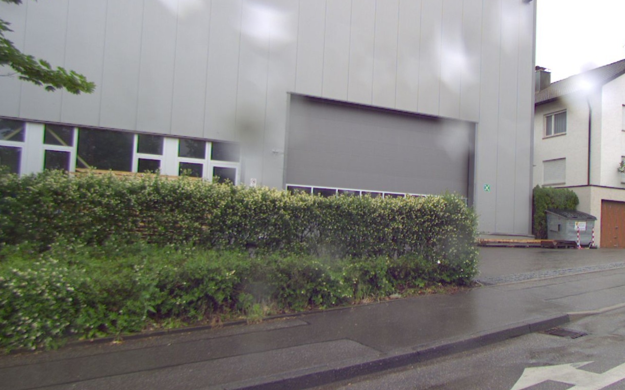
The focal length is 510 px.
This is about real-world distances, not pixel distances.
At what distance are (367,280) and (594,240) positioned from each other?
1692cm

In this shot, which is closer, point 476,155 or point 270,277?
point 270,277

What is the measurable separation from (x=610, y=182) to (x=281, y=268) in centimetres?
2402

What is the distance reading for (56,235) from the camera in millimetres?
7653

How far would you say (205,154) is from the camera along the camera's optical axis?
17024 mm

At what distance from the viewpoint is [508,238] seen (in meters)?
19.4

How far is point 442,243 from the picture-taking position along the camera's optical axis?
29.7ft

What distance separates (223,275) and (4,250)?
8.77ft

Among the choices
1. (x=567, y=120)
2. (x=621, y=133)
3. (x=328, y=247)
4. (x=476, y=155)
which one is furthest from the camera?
(x=567, y=120)

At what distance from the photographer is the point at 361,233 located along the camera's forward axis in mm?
8268

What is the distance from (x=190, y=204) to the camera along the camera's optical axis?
7.58 m

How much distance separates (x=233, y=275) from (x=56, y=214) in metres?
2.57

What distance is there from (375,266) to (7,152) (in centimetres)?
1557

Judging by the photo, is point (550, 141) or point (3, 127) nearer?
point (3, 127)

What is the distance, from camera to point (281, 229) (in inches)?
315

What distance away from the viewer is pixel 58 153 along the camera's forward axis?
18922 millimetres

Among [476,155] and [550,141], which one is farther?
[550,141]

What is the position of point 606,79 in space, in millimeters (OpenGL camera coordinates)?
(15348, 5826, -24884)

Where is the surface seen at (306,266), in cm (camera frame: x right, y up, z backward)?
(-6, -94, -703)

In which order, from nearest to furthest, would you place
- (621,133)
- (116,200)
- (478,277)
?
(116,200)
(478,277)
(621,133)

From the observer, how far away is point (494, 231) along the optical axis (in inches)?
800

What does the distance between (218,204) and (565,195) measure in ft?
62.0

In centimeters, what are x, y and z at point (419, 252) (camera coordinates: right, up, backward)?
(183, -95, -847)
